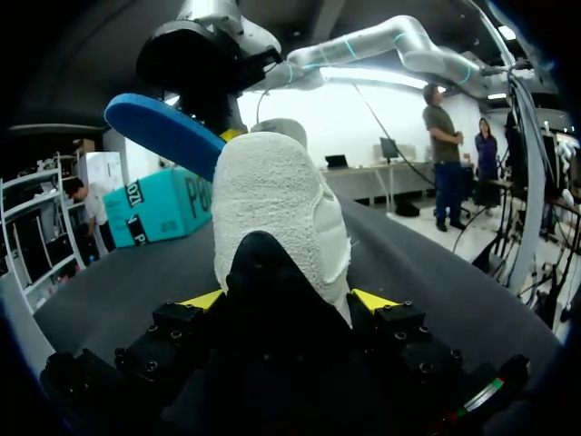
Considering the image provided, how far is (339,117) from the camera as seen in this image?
2916mm

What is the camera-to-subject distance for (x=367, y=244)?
22.4cm

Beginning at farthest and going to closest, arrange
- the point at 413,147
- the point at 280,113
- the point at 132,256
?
the point at 413,147, the point at 280,113, the point at 132,256

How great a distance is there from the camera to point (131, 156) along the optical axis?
2389mm

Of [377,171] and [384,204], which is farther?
[384,204]

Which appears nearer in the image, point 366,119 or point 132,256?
point 132,256

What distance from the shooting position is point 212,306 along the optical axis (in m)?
0.085

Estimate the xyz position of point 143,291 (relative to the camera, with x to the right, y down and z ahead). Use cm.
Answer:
(-18.4, 8.6, 17.9)

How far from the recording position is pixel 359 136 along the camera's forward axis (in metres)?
3.016

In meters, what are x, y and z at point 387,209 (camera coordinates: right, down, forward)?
(1.573, -0.218, 2.813)

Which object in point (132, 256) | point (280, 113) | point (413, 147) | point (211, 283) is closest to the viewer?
point (211, 283)

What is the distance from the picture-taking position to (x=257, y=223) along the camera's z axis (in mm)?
82

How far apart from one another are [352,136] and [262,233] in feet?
11.446

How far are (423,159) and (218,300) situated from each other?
14.516ft

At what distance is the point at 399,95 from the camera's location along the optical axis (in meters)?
2.790

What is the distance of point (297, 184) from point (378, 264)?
0.139m

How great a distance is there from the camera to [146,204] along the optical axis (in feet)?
1.172

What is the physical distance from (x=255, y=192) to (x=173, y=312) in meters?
0.065

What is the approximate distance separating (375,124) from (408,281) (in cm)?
369.4

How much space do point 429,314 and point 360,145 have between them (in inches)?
137.58

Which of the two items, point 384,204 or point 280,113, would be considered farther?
point 384,204

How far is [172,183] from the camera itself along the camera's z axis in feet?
1.150

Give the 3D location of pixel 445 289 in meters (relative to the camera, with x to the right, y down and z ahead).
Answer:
(0.129, 0.055, 0.113)
